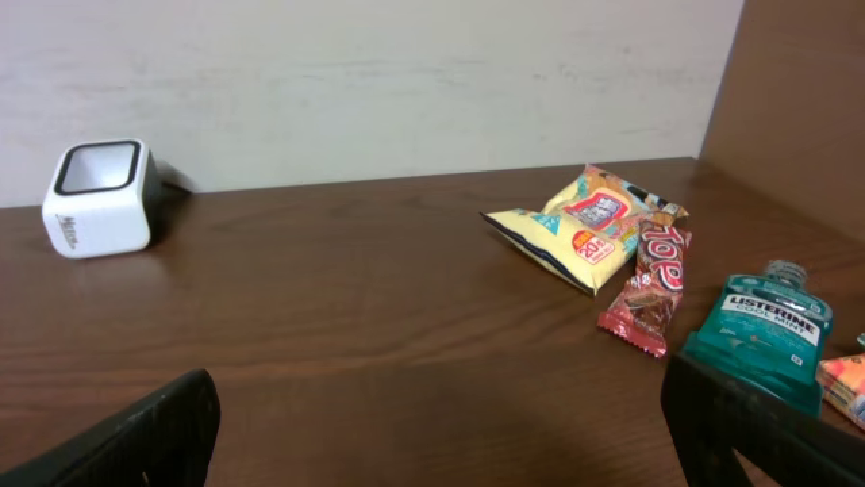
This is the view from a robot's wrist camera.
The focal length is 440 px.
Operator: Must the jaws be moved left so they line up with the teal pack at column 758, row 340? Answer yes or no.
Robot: No
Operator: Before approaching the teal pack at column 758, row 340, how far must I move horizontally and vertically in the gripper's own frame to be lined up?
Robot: Right: 22.2cm; down: 11.1cm
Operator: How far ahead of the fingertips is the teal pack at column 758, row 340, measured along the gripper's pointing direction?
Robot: 17.0cm
